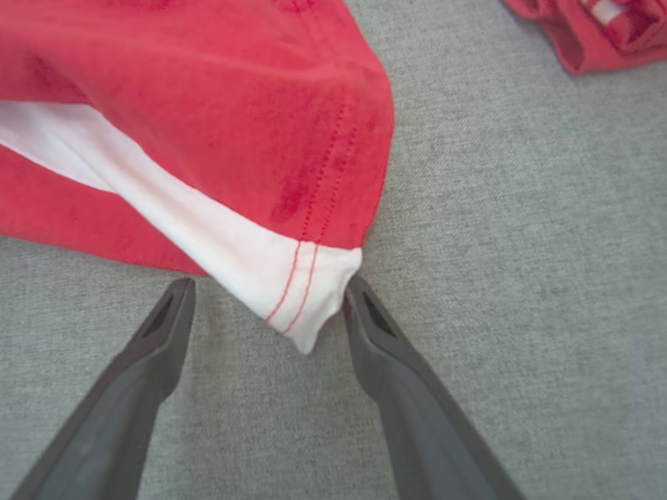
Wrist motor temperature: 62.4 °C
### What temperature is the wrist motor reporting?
The wrist motor is reporting 62.4 °C.

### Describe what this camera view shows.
Two dark gripper fingers reach in from the bottom of the view, on either side of the corner of a red and white piece of fabric. The fabric lies on a grey, cloth-like surface. Part of another reddish piece of fabric shows in the top right corner.

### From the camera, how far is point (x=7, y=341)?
10.9 cm.

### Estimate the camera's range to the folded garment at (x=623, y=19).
13.2 cm.

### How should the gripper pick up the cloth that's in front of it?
Close the fingers gently on the corner between them and lift slowly so the fabric doesn't slip out.

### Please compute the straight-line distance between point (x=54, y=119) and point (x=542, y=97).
16.6 cm.

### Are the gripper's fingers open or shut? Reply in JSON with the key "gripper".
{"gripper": "open"}

